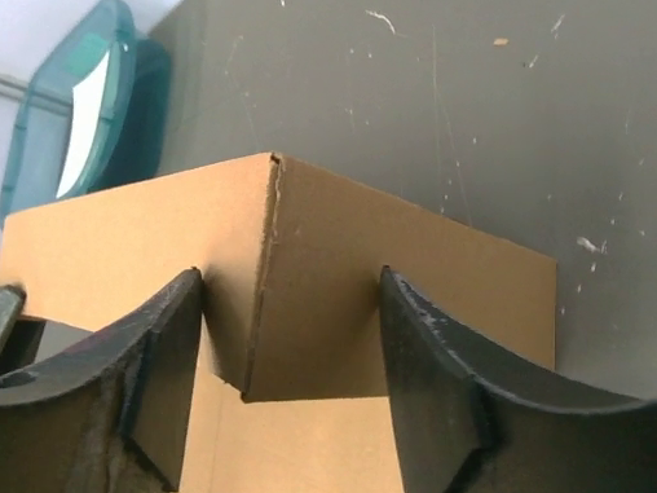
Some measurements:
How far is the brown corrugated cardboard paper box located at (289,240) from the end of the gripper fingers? 24 millimeters
